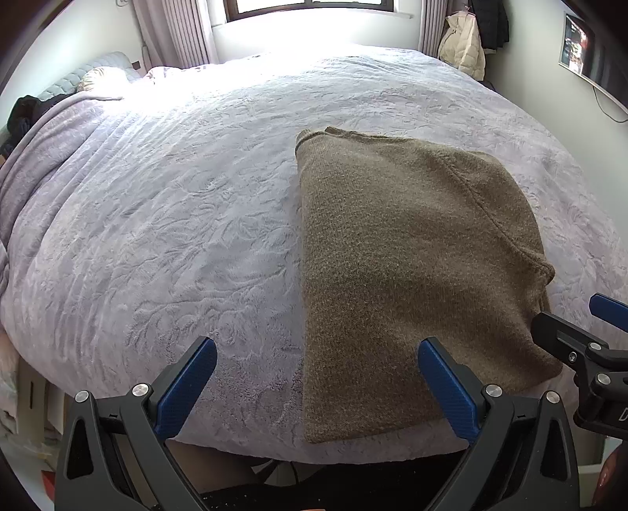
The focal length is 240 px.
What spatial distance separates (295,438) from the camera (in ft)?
0.36

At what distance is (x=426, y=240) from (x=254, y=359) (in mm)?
126

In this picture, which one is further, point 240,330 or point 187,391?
point 240,330

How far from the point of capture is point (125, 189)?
0.30 m

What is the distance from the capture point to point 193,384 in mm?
82

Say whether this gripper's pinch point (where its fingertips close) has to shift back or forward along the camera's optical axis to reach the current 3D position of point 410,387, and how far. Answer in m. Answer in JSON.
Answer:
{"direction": "back", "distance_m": 0.031}

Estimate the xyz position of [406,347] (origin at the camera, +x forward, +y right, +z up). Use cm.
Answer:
(10.7, 4.4, -3.9)

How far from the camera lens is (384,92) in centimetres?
36.8

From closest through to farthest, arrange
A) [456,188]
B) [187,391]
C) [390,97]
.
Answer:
[187,391] → [456,188] → [390,97]

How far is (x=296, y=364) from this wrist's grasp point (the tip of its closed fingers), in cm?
2.5

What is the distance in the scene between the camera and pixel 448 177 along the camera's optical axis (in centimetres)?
15.6

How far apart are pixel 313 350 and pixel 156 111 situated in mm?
922

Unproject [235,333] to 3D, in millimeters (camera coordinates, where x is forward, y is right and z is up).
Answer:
(149, -53, -43)

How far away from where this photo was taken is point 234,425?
11.6 cm

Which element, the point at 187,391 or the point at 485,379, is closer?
the point at 187,391

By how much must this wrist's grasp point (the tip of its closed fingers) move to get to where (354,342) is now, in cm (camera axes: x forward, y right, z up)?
(-2.1, 1.9, -0.1)

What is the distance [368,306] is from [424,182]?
0.355ft

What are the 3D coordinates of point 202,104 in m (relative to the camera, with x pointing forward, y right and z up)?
(0.468, -0.290, 0.418)

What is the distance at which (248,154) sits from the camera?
279 mm

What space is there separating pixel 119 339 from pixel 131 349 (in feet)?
0.08

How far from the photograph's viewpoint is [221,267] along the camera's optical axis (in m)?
0.18

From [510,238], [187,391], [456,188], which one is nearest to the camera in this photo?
[187,391]

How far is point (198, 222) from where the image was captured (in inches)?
8.27

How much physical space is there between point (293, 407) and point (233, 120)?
451 mm

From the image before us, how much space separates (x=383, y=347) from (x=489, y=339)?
0.213 feet

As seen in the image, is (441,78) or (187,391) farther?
(441,78)

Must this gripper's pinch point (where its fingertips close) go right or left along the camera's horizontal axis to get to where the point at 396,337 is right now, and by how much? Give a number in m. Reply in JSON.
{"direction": "right", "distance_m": 0.039}
